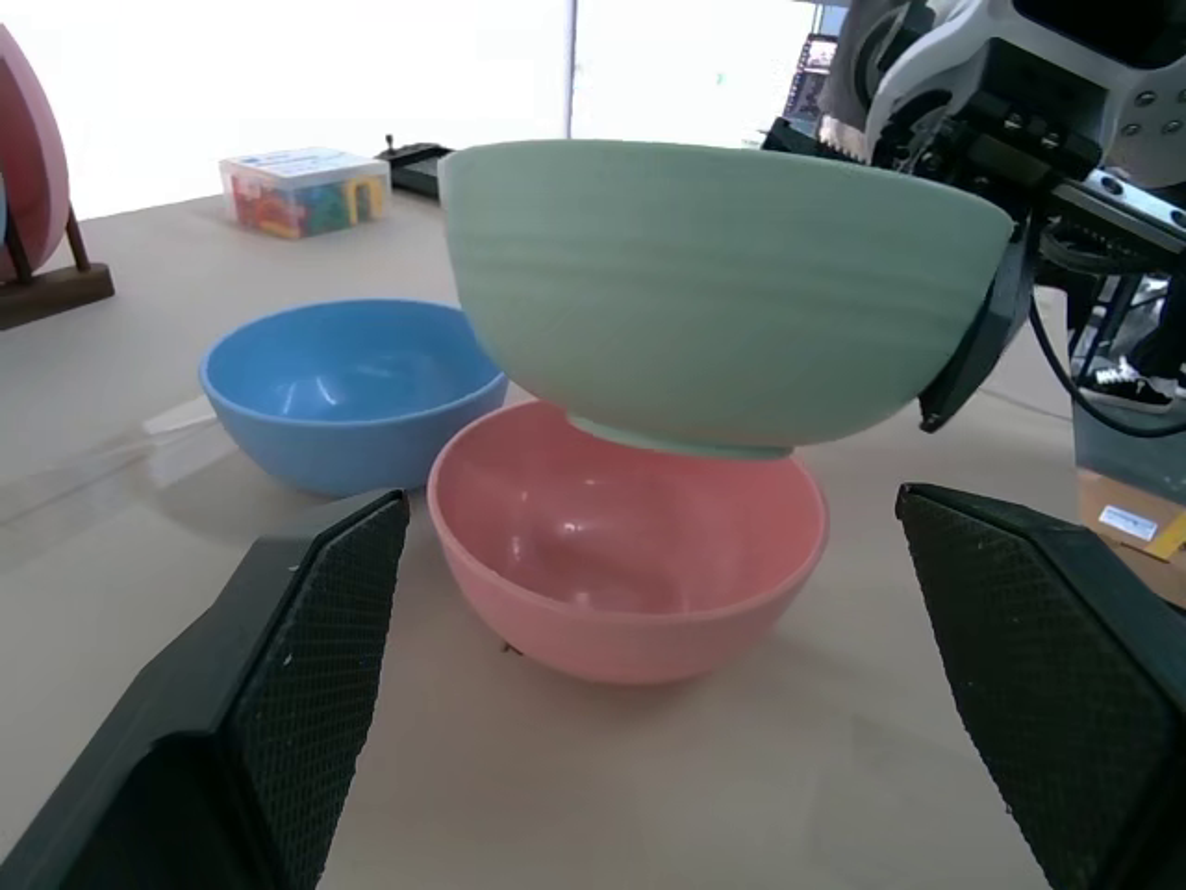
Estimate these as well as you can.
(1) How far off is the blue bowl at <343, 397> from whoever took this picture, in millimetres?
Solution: approx. 368 mm
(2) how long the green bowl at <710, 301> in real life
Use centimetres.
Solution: approx. 11.8 cm
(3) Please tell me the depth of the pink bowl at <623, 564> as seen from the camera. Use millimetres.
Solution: approx. 281 mm
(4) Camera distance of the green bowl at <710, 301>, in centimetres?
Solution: approx. 13.9 cm
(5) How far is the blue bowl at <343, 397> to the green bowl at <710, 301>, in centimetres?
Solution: approx. 27.3 cm
